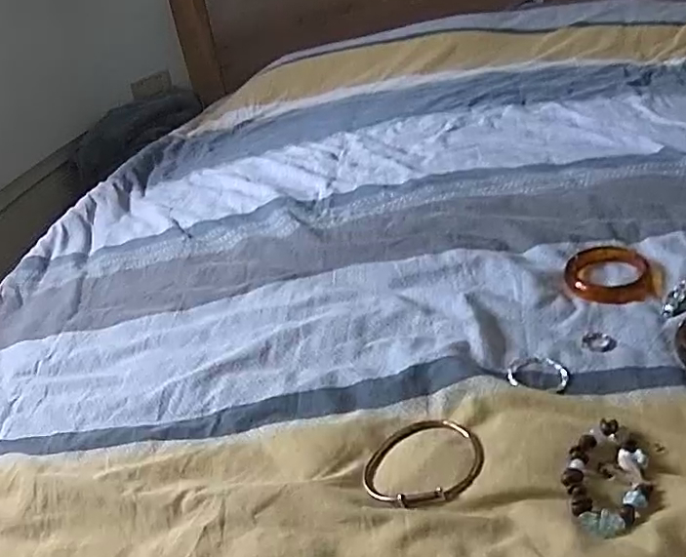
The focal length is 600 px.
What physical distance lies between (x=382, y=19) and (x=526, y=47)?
609 millimetres

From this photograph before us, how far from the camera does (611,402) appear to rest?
34.2 cm

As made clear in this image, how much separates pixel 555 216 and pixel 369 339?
251mm

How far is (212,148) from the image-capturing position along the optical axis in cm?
138.7

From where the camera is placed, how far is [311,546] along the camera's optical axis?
0.31 meters

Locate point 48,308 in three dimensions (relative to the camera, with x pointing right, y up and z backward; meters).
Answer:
(-0.419, -0.018, -0.776)

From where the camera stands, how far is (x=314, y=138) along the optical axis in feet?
3.80

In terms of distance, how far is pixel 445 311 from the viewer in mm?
473

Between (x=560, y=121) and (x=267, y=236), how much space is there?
49.6 cm

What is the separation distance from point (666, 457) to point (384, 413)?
0.600ft

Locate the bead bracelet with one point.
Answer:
(610,483)

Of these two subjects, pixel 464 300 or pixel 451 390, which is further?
pixel 464 300

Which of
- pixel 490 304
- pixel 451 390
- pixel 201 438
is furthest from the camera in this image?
pixel 490 304

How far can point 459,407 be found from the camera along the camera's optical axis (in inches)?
14.51

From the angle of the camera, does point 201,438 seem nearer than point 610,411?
No

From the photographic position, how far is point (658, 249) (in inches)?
18.91

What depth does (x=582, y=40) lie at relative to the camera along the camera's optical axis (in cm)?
138.9

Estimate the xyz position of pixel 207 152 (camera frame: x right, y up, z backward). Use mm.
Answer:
(-324, 299, -1365)
